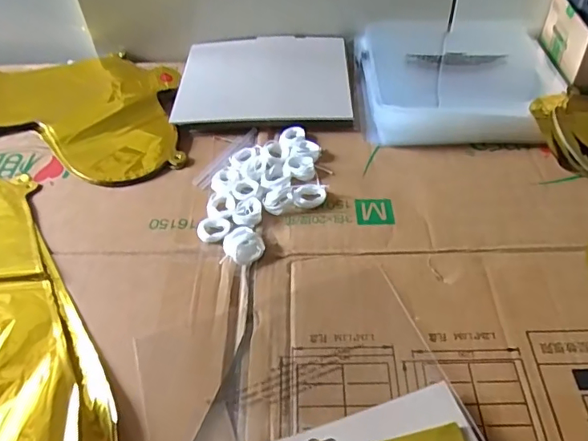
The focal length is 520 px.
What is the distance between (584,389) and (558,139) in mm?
250

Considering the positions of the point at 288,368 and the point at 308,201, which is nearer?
the point at 288,368

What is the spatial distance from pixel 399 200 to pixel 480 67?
9.42 inches

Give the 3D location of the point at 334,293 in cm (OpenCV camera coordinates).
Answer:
(3.2, 5.8, 41.1)

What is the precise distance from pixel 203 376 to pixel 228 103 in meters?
0.34

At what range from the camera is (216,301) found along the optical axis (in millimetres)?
412

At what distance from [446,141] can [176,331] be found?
1.099ft

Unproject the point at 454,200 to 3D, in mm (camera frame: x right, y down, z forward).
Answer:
(147, -19, 476)

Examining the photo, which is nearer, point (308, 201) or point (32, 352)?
point (32, 352)

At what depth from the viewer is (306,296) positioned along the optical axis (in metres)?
0.41

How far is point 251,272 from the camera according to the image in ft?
1.41

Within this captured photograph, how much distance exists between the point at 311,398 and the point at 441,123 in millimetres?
324

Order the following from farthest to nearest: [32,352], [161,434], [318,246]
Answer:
[318,246], [32,352], [161,434]

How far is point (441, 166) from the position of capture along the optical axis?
513mm

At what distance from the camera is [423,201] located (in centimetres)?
47.8

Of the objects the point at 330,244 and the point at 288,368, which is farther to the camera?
the point at 330,244

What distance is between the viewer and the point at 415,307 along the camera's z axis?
399 mm

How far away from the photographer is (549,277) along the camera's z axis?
41.4 cm

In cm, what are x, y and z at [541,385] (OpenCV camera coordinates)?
(17.0, 11.3, 35.6)

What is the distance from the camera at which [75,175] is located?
0.53 metres

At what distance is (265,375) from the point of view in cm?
36.7

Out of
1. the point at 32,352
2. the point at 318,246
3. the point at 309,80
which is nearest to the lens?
the point at 32,352

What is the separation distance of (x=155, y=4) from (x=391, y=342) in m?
0.54
